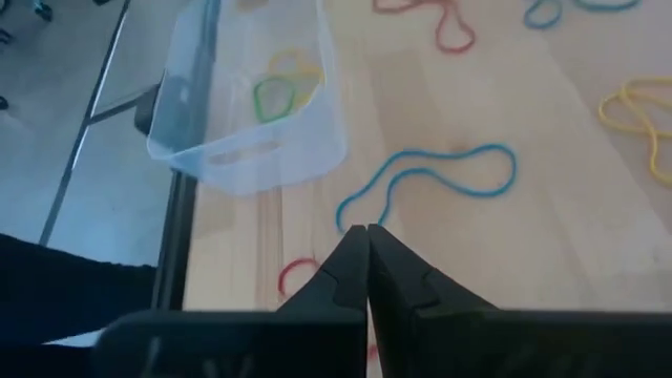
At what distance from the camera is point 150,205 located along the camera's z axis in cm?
154.0

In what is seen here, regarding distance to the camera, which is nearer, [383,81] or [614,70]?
[614,70]

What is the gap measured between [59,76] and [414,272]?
3441mm

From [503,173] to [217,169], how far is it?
0.671 feet

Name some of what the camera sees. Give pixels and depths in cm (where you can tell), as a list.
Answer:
- bin (252,116): 34.6 cm
- blue band (416,170)

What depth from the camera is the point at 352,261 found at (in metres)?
0.08

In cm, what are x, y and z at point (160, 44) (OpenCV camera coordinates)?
(-117.8, -97.5, 228.3)

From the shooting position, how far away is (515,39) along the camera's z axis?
278 millimetres

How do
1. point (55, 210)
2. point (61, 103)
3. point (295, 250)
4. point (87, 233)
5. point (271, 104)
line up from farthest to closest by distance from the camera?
point (61, 103) → point (55, 210) → point (87, 233) → point (271, 104) → point (295, 250)

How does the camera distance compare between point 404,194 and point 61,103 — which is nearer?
point 404,194

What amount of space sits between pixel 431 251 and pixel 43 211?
230.0 cm

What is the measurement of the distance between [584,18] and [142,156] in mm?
1891

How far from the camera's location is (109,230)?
5.124 feet

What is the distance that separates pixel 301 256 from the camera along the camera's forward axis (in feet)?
0.83

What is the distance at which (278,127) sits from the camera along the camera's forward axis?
0.22 metres

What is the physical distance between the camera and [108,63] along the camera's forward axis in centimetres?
240.5

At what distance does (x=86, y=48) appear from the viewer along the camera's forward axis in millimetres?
2663

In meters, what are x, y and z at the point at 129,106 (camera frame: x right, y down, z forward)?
(-1.231, -0.497, 2.034)
